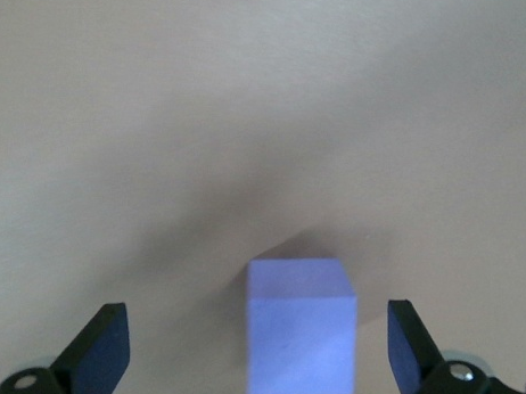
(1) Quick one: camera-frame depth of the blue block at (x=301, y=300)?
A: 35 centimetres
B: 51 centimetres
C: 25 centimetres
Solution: C
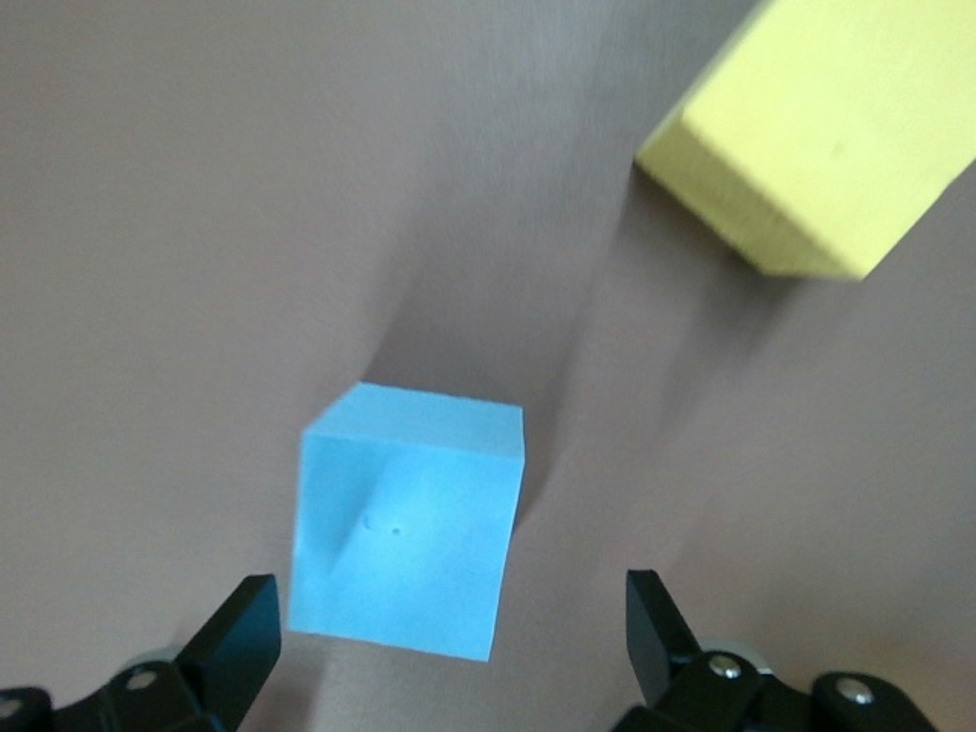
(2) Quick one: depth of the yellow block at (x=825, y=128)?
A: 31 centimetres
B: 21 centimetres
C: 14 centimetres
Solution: C
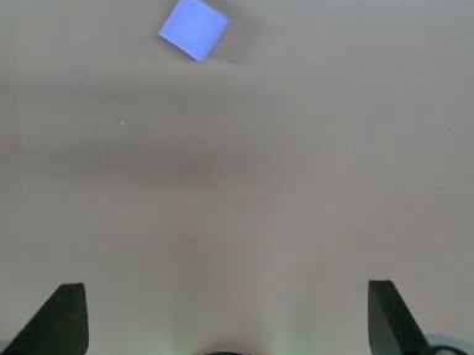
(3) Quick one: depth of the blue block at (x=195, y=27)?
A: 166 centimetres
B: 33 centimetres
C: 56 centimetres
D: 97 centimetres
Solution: C
